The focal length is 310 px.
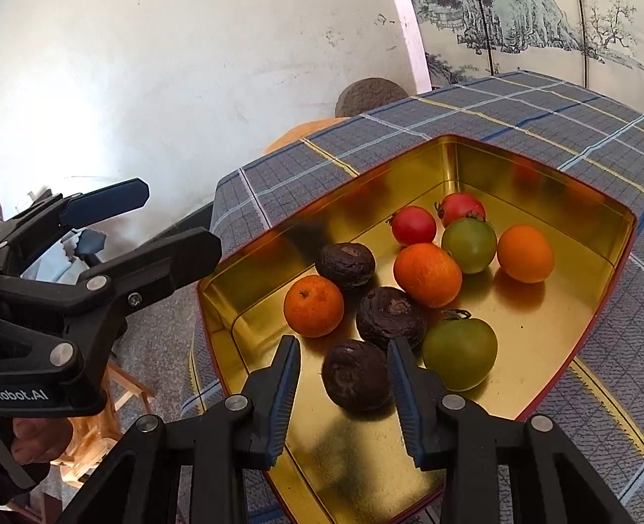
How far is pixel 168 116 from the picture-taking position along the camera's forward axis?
127.8 centimetres

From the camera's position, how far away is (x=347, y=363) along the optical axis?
0.14 metres

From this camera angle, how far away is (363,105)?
4.848 ft

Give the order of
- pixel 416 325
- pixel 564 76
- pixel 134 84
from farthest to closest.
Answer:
pixel 134 84 → pixel 564 76 → pixel 416 325

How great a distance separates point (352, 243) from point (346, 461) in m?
0.14

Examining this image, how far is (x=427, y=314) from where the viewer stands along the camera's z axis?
0.17 metres

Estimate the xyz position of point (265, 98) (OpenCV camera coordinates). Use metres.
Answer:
(-0.301, -0.839, 1.394)

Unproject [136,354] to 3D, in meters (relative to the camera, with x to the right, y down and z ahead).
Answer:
(-0.873, 0.423, 1.186)

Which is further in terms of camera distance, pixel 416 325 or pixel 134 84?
pixel 134 84

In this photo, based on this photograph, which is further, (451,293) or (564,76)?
(564,76)

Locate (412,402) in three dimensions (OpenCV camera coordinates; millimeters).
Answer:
(24, 37, 72)

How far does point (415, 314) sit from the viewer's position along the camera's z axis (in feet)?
0.50

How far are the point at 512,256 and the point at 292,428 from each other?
0.16m

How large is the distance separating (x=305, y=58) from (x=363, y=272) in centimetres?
155.2

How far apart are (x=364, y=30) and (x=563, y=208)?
65.67 inches

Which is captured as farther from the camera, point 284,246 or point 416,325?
point 284,246

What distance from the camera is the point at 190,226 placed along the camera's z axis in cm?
165.2

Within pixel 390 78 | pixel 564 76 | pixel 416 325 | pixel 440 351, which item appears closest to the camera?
pixel 440 351

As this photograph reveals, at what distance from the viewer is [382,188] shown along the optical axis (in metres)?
0.23

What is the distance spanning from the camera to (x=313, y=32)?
48.75 inches

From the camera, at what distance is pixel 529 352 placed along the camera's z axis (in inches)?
5.18

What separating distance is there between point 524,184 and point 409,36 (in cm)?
172.8

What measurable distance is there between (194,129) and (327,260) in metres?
1.51
